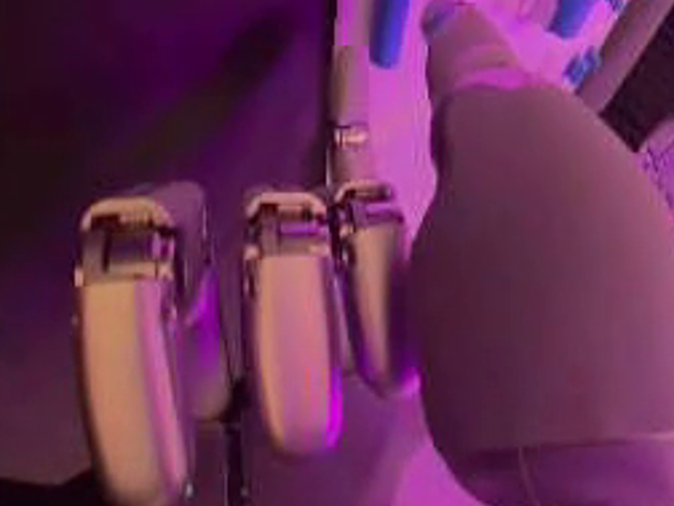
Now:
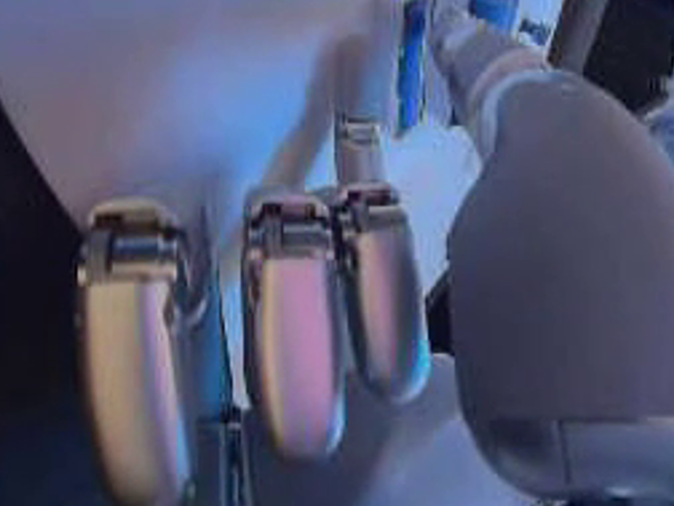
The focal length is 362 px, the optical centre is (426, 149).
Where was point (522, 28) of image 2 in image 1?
out of view
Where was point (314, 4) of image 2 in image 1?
out of view
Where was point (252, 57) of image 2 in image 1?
out of view
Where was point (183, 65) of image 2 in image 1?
out of view
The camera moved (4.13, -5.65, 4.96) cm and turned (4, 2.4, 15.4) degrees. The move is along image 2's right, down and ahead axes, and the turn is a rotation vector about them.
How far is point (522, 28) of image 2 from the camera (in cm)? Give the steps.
Same point in image 1: out of view, so can't triangulate
Depth by eye ≈ 24.8 cm
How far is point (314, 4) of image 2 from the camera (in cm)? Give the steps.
Same point in image 1: out of view, so can't triangulate
Depth by eye ≈ 11.0 cm
